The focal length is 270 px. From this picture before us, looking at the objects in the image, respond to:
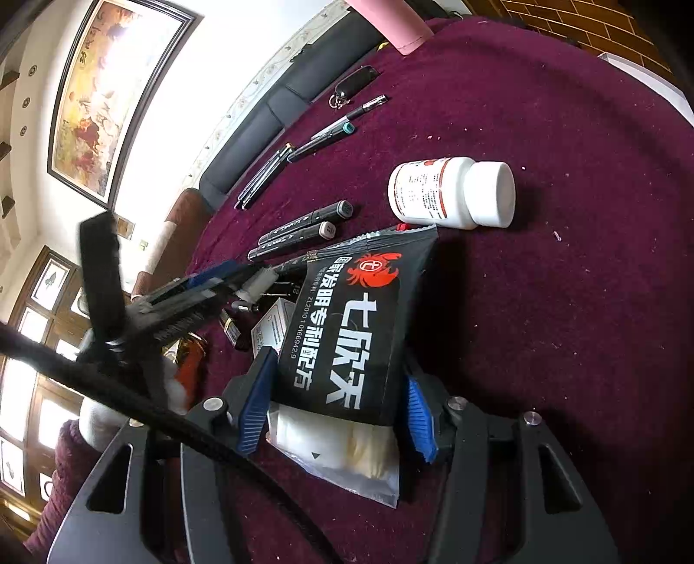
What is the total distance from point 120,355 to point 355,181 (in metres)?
0.232

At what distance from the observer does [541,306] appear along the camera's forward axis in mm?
85

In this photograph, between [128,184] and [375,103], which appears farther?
[128,184]

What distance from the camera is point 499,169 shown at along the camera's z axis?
0.093 m

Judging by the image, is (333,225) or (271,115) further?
(271,115)

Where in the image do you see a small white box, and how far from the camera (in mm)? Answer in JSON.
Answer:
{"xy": [273, 326], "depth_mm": 151}

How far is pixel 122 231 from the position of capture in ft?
6.400

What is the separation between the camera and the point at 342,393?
0.094 m

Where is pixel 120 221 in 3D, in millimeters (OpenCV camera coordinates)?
(-1984, -595, 1852)

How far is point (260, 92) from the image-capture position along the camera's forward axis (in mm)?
1230

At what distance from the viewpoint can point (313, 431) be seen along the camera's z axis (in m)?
0.093

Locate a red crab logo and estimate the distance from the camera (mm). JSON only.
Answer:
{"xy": [374, 270], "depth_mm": 114}

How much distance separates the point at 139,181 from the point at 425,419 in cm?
233.0

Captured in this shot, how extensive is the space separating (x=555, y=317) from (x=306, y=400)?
0.104 meters

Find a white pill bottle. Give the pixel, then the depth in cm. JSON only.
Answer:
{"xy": [451, 193], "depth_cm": 10.6}

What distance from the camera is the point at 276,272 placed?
199 mm

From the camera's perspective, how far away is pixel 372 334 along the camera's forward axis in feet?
0.327

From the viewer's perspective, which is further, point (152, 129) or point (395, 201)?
point (152, 129)

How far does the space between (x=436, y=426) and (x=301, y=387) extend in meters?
0.055

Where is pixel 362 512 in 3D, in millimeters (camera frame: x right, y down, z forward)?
(14, 113, 98)
